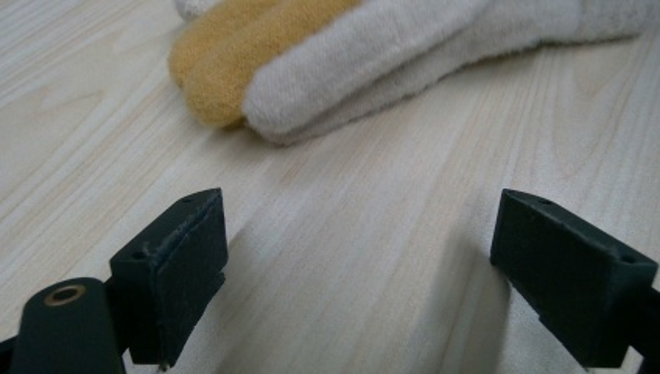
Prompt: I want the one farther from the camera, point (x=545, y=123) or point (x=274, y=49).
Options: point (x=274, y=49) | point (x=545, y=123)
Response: point (x=545, y=123)

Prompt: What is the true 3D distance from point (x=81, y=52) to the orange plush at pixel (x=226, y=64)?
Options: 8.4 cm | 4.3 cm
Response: 8.4 cm

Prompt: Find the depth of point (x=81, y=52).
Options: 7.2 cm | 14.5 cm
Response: 14.5 cm

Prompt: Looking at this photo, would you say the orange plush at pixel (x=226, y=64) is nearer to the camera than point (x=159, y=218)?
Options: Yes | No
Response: No

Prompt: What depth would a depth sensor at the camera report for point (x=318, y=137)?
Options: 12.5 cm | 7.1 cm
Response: 12.5 cm

